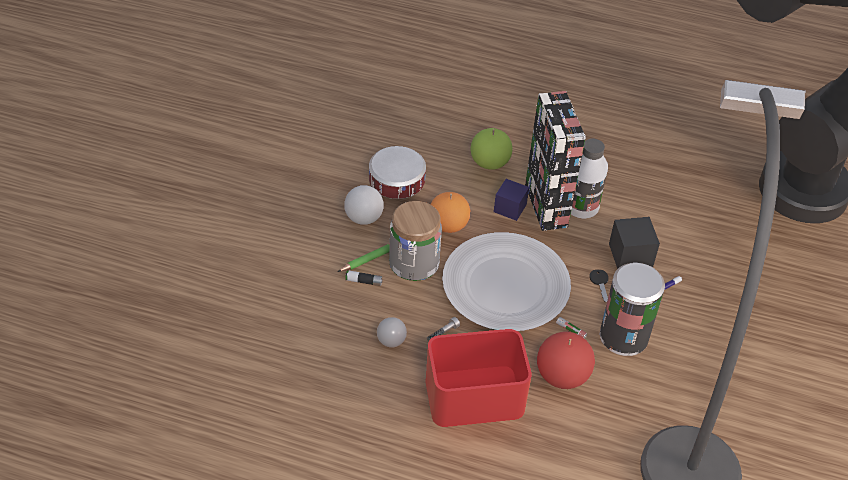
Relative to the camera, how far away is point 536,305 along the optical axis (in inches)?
62.67

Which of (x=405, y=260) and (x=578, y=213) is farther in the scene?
(x=578, y=213)

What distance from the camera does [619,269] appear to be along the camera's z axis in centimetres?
148.8

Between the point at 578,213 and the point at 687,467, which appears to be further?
the point at 578,213

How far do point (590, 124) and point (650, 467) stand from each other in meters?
0.635

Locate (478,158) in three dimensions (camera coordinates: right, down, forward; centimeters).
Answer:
(8.2, -12.3, 174.4)

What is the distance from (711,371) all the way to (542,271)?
268mm

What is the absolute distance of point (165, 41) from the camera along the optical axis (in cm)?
194.8

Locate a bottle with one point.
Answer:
[590, 180]

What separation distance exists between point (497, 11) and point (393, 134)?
0.368m

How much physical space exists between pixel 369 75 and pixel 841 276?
0.799 m

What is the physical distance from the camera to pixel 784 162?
1758 mm

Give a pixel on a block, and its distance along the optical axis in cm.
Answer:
(511,199), 168.1 cm

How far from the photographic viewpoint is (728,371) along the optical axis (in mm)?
1283

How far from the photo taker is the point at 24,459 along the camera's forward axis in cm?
140.9

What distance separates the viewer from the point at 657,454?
4.681ft

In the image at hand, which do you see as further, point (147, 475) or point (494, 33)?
point (494, 33)

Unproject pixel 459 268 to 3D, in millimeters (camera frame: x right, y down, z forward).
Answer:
(50, 40, 1624)

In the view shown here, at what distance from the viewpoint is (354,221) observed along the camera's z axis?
1.667 metres
